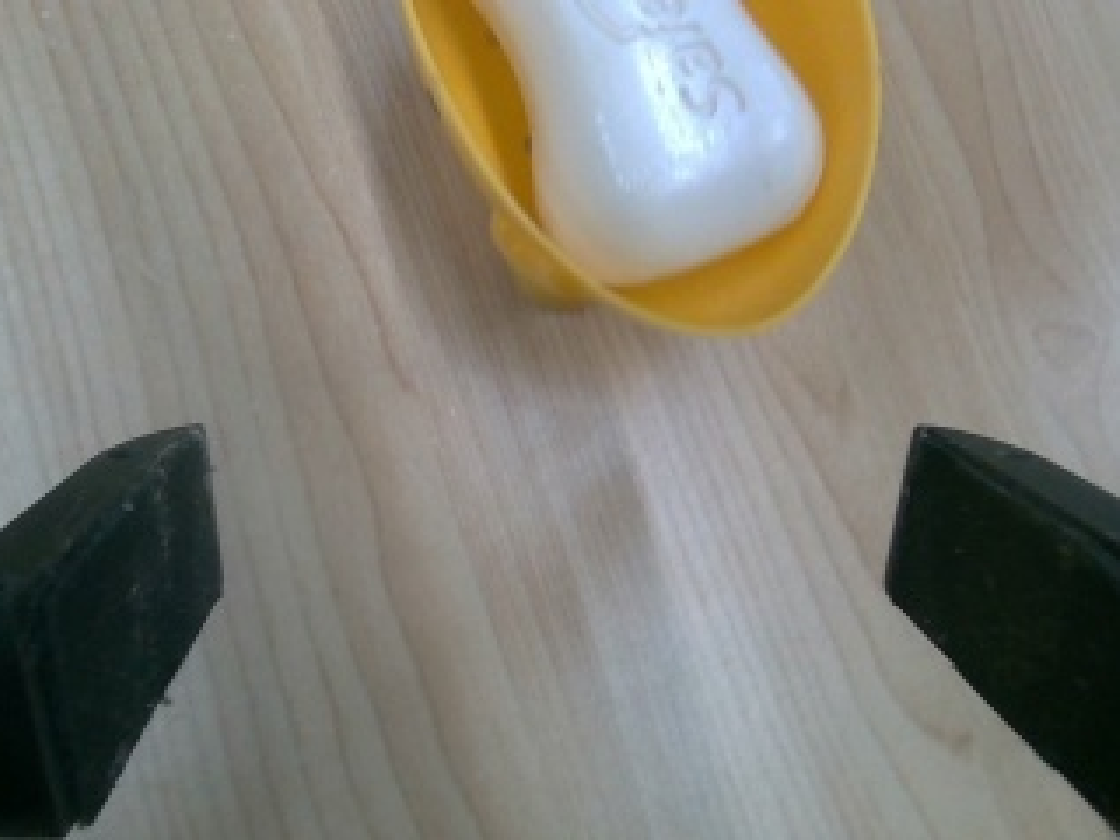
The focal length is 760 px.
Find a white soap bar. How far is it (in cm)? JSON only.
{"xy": [677, 131], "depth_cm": 12.2}
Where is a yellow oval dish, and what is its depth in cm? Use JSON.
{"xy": [747, 288], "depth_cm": 13.1}
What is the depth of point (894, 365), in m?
0.18
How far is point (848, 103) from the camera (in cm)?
12.9
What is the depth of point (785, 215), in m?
0.13
